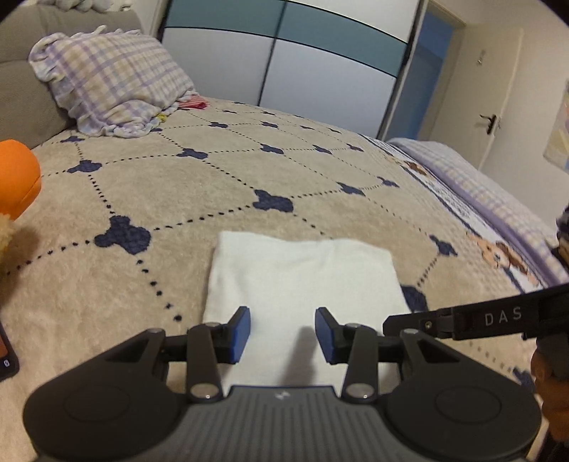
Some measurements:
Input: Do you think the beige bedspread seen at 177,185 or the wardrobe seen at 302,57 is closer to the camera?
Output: beige bedspread
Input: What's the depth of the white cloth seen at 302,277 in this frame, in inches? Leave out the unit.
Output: 8.5
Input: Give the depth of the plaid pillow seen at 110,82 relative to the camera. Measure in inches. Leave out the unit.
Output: 17.8
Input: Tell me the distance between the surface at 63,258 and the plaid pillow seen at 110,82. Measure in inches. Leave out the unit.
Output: 21.6
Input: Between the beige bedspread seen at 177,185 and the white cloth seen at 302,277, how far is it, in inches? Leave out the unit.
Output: 9.3
